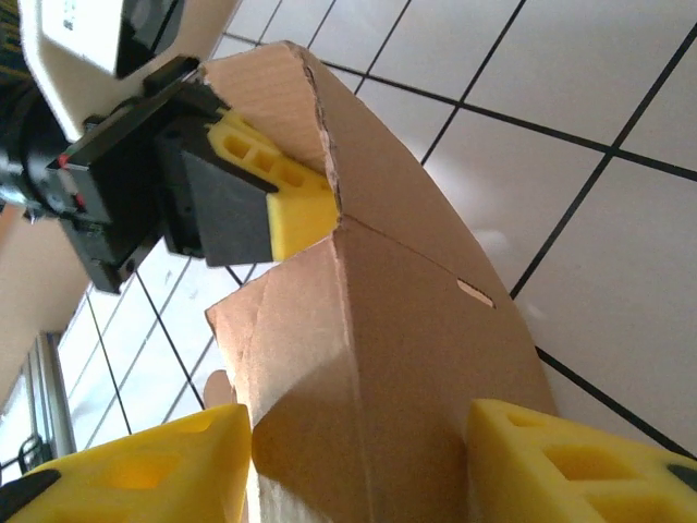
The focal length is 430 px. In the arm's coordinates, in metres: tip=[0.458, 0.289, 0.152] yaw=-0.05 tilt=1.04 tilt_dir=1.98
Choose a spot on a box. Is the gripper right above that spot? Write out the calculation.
Box: pixel (362, 348)
Spot straight below the gripper: (357, 424)
Error right in the picture ~ 0.012 m
Error up in the picture ~ 0.013 m
Picture right, in the arm's axes = (cos(yaw), sin(yaw)) = (cos(-0.05), sin(-0.05)) = (0.999, -0.050)
Picture up, in the arm's axes = (-sin(yaw), cos(yaw)) = (0.050, 0.999)
Move = error right * picture right + error up * picture up = 0.012 * (0.999, -0.050) + 0.013 * (0.050, 0.999) = (0.013, 0.012) m
Goal = tip + move = (0.458, 0.289) + (0.013, 0.012) = (0.471, 0.301) m
Length of the move = sqrt(0.013**2 + 0.012**2) = 0.018 m
Lined up (within 0.02 m)? 0.018 < 0.02, so yes
